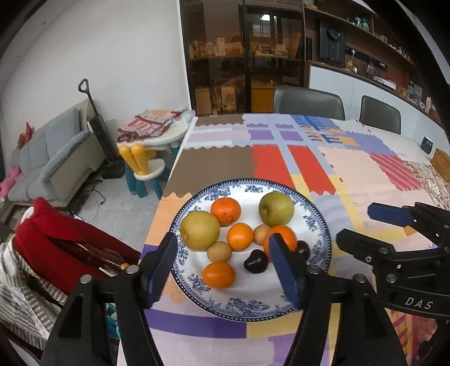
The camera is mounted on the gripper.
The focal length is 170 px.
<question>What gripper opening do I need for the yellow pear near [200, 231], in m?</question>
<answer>0.047 metres</answer>
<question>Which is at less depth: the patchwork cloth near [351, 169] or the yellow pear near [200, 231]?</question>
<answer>the yellow pear</answer>
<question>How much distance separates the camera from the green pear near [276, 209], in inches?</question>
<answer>7.9 inches</answer>
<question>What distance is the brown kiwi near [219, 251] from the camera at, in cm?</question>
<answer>18.4 centimetres</answer>
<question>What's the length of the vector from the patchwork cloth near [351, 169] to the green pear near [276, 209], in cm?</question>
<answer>27.6 centimetres</answer>
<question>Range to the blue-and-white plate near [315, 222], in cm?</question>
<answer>21.6 centimetres</answer>
